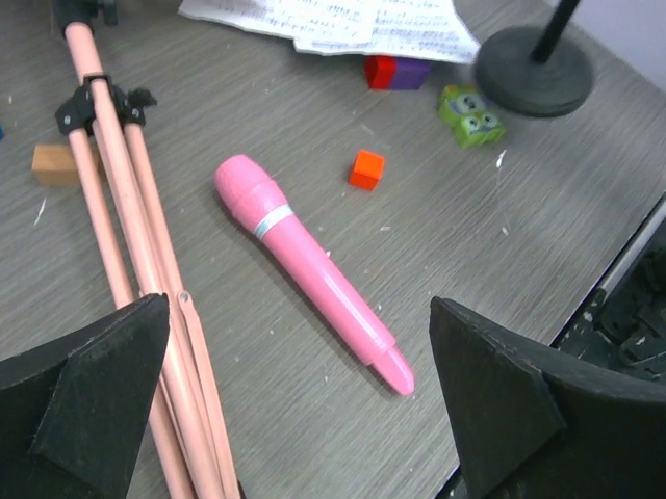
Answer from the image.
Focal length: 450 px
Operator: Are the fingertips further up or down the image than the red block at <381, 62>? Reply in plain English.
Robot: The fingertips are further down in the image.
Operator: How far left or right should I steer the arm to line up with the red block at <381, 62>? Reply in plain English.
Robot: The TCP must translate sideways to align with the red block at <381, 62>, by 8.0 cm to the right.
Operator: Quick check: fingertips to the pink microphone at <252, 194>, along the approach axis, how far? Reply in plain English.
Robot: The approach depth from the fingertips to the pink microphone at <252, 194> is about 18.4 cm.
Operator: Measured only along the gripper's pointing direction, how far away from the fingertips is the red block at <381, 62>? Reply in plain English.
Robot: Counting only the direction the gripper points, the red block at <381, 62> is ahead of the jaw tips by 36.5 cm.
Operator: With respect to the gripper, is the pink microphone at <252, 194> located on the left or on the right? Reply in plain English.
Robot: With the gripper as reference, the pink microphone at <252, 194> sits to the left.
